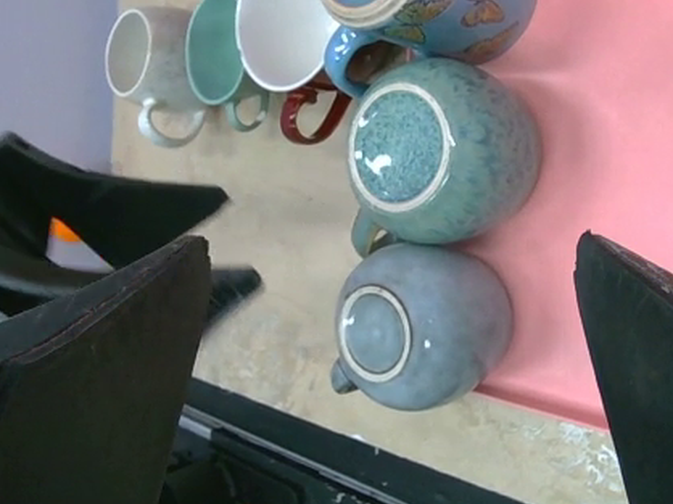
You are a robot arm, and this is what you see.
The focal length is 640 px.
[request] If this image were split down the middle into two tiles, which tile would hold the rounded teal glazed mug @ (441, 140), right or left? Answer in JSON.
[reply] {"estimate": "right"}
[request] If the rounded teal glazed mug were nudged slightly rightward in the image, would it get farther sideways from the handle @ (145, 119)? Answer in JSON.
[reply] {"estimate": "yes"}
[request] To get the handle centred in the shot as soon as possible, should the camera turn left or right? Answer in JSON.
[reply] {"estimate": "left"}
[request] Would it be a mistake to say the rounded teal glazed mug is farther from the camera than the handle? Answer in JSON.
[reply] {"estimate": "yes"}
